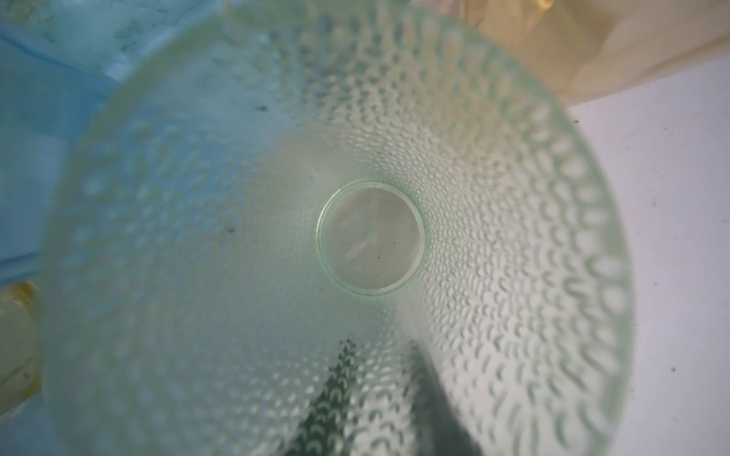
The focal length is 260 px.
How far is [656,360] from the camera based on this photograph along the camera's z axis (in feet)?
0.352

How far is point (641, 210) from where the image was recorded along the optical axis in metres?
0.106

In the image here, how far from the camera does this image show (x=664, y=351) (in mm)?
107

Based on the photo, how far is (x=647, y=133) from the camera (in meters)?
0.104

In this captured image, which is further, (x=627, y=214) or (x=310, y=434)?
(x=627, y=214)

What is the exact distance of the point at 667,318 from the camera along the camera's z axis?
0.107 m

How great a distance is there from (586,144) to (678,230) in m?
0.053

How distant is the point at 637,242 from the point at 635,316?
2.9 centimetres

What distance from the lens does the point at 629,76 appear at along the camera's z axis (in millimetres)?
104

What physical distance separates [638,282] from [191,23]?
22.1cm

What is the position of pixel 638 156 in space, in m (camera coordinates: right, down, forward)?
(0.106, -0.021, 0.105)

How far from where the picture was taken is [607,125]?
10.5 cm

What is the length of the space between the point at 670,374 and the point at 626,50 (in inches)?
5.03

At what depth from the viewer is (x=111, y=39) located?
11.5cm

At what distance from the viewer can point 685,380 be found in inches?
4.21

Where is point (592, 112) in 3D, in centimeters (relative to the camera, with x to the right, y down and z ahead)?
(8.7, -3.8, 10.5)

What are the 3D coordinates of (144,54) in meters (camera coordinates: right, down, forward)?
(-0.107, -0.066, 0.115)

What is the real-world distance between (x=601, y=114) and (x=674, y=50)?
0.119 feet

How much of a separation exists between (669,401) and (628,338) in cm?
3.6

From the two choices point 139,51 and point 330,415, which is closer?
point 330,415
